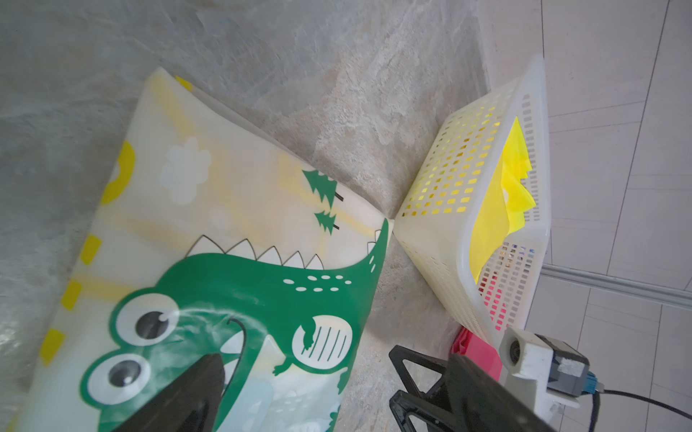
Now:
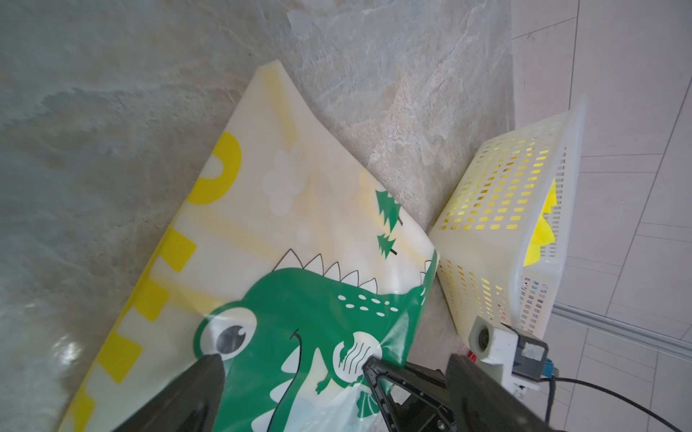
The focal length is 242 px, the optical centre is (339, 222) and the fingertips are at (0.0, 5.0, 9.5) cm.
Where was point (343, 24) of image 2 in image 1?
[264, 14]
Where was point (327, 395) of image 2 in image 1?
[289, 378]
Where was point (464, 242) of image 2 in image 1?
[423, 228]
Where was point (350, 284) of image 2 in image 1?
[295, 267]
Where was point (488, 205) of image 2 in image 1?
[443, 188]
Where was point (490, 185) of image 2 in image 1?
[447, 165]
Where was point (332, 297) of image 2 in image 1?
[275, 282]
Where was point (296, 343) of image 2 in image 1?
[236, 328]
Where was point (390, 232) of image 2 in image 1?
[330, 208]
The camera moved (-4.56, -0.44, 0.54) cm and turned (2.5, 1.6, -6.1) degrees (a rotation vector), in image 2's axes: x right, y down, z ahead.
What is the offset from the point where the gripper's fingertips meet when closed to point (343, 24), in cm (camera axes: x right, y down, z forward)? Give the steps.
In image 1: (264, 14)
Lens distortion: small
With the camera's turn undone = (264, 14) rotated by (-2.5, -1.6, 6.1) degrees = (281, 23)
Parallax in x = 281 - 343 = -62 px
Pixels from centre = 281 - 339 = -58 px
Depth = (focal length × move right - pixels from centre × move ahead) / parallax = (242 × (-4.56) - (-58) × 0.54) / (-62) = (-1103.52 - (-31.32)) / (-62) = -1072.2 / (-62) = 17.3 cm
Right of the camera ≈ 0.3 cm
Down from the camera ≈ -13.3 cm
From the fingertips = (right, down, depth) - fingertips = (0.3, -13.3, 17.3) - (0.0, 5.0, 9.5) = (0.3, -18.3, 7.8) cm
Between the fingers? no
